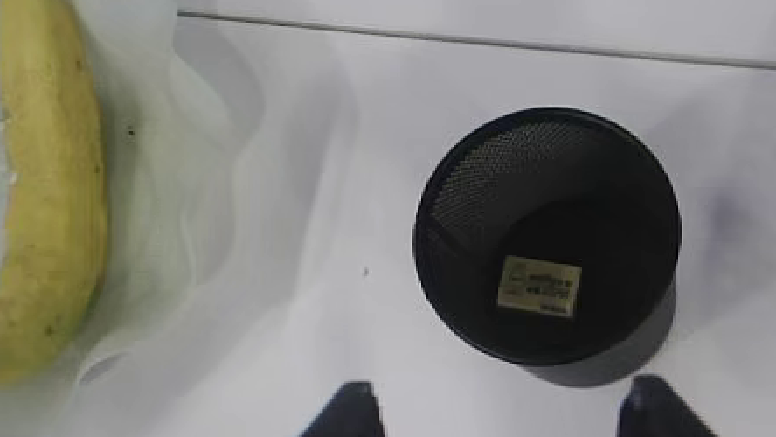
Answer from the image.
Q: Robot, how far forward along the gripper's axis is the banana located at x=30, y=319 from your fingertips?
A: 214 mm
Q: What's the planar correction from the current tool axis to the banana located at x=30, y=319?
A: Left 187 mm / down 110 mm
